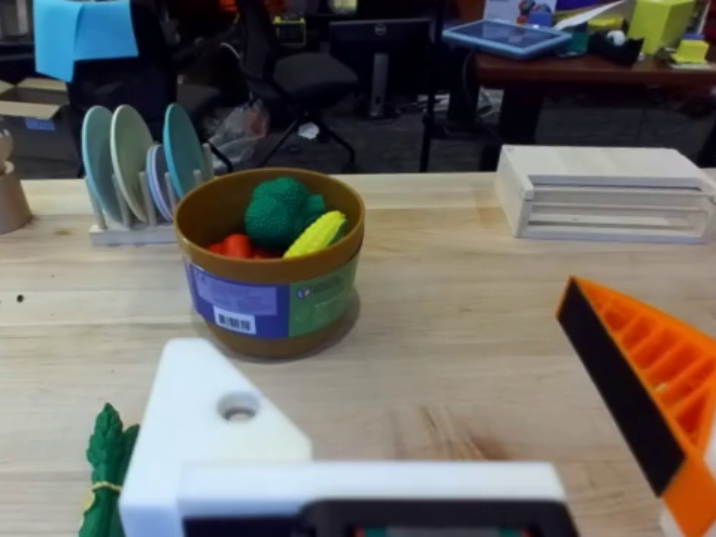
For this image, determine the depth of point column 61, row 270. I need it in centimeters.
Around 48.5 centimeters.
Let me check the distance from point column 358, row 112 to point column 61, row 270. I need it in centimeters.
Somewhere around 300.1 centimeters.
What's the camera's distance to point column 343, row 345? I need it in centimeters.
The depth is 42.1 centimeters.
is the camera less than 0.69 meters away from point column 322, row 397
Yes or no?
yes
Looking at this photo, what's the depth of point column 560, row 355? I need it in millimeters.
423 millimeters.
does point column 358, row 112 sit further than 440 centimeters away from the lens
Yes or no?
no
